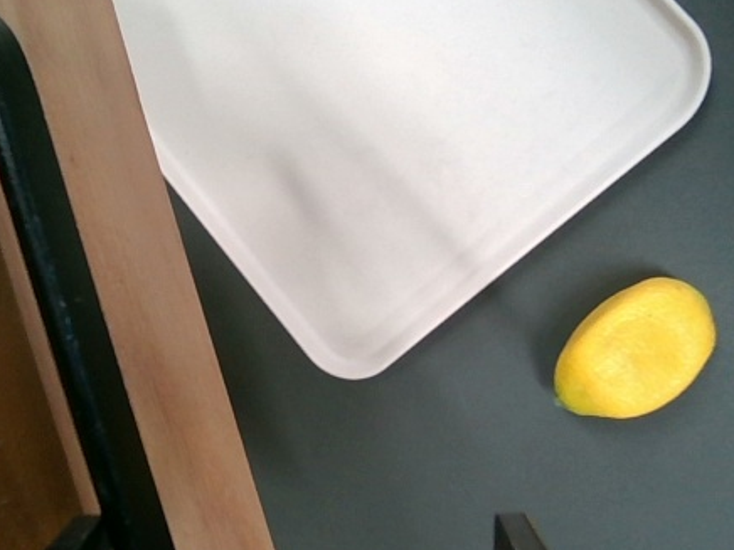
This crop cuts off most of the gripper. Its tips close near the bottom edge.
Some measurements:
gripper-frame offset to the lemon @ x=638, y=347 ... 15.4 cm right, then 1.2 cm up, then 15.9 cm forward
